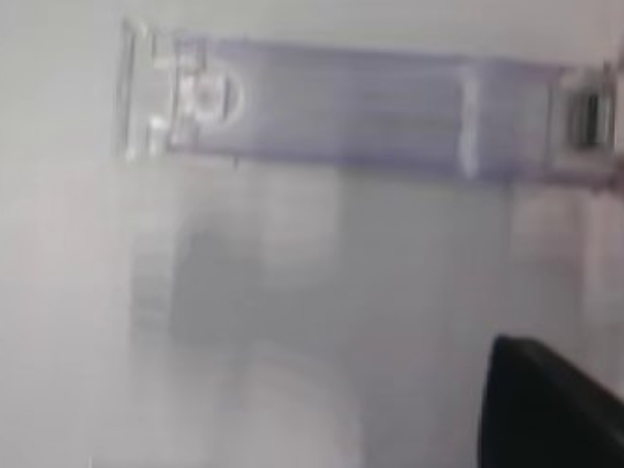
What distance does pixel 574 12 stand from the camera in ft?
0.902

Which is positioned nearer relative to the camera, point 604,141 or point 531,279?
point 604,141

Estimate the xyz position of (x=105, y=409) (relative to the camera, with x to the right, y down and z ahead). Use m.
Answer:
(-0.061, 0.051, 0.270)

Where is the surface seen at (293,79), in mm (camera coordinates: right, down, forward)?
(-5, -46, 269)

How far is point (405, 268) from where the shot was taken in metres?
0.276

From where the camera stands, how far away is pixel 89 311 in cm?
26.8

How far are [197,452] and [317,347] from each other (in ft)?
0.153

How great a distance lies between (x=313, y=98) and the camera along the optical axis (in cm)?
27.0

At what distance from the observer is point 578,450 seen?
3.77 inches

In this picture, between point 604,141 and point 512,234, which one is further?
point 512,234

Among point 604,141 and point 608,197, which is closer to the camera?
point 604,141

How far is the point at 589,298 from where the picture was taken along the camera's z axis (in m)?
0.281

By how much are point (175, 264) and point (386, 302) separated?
2.49 inches

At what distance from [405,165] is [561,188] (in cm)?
4.5

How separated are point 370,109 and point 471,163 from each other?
34 mm

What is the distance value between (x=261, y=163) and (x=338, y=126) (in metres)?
0.025

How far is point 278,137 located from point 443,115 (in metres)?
0.049

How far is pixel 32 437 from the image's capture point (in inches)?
10.58

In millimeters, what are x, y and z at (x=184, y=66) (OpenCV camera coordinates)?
(-37, -49, 266)

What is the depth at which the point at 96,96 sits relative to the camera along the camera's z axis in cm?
26.4

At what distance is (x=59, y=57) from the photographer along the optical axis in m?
0.263
